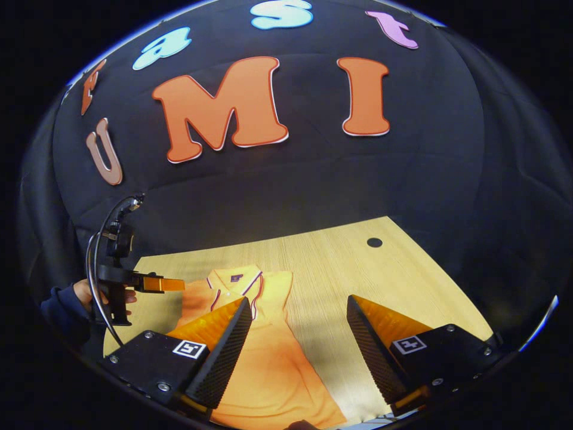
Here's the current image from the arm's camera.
ok so the bare table at (339, 262) and the point at (304, 347), which one is further away from the camera in this shot
Answer in JSON.
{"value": "bare table at (339, 262)"}

Is the camera more than 33 cm away from the point at (172, 227)? Answer in JSON.
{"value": true}

What distance is the point at (206, 270) from the camera at? Measure in centimeters. Answer in JSON.
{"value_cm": 56.8}

